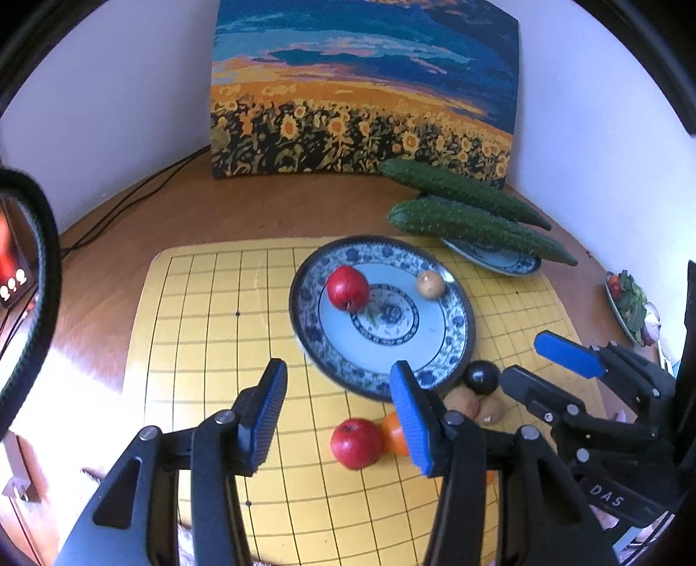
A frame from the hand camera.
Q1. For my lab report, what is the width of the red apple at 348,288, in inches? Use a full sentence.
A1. The real width of the red apple at 348,288 is roughly 1.3 in.

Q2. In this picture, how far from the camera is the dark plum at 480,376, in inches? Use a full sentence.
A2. Seen from the camera, the dark plum at 480,376 lies at a depth of 6.3 in.

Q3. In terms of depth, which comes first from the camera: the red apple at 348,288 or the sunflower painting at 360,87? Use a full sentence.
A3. Measured from the camera, the closer of the red apple at 348,288 and the sunflower painting at 360,87 is the red apple.

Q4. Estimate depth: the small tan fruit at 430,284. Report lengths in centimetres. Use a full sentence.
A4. The small tan fruit at 430,284 has a depth from the camera of 20.5 cm.

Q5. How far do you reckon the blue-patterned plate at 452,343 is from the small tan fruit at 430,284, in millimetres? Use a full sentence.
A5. The straight-line distance between the blue-patterned plate at 452,343 and the small tan fruit at 430,284 is 50 mm.

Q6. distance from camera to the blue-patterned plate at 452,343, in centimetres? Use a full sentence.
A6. In this image, the depth of the blue-patterned plate at 452,343 is roughly 19.3 cm.

